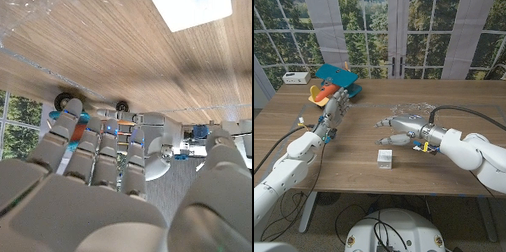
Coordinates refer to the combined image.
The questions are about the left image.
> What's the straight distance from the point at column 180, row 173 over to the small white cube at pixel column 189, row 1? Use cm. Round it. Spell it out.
one hundred ninety-five centimetres
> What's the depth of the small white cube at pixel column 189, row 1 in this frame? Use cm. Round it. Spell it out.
fifteen centimetres
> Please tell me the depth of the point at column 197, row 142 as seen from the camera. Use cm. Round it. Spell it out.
thirty-three centimetres
